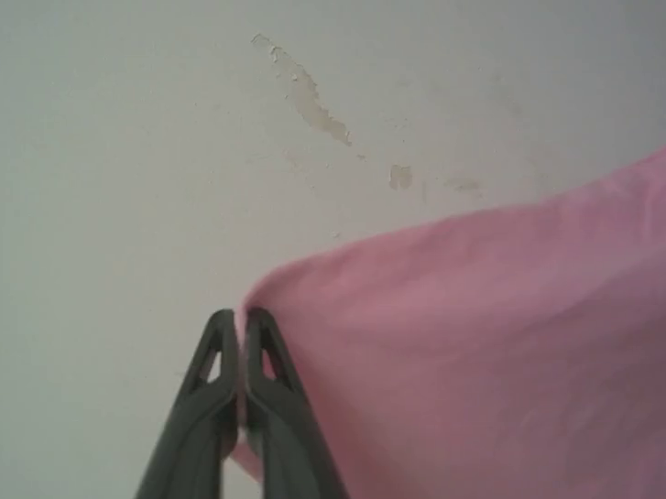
Prompt: Can you tell if the spot at pixel x=157, y=414 is closer to the camera than the spot at pixel x=620, y=22? Reply YES or NO.
Response: YES

Prompt: From where this photo was taken, how far away is the spot at pixel x=270, y=210 in centimeters? Number only.
Response: 24.7

Prompt: What's the range from the camera to the spot at pixel x=559, y=37 in centimeters? Number only.
Response: 29.0

Prompt: Tell me which of the spot at pixel x=108, y=441 and the spot at pixel x=617, y=101 sits nearer to the lens.
Response: spot at pixel x=108, y=441

Prompt: Say the depth of the spot at pixel x=338, y=33. In centimeters, please. Number only.
Response: 25.1

Prompt: How far is the spot at pixel x=108, y=441 from the spot at pixel x=617, y=101 in centimeters? Number only.
Response: 36.1

Prompt: How far is the spot at pixel x=559, y=37 located from the spot at pixel x=338, y=33 in centimeters? Number only.
Response: 13.8

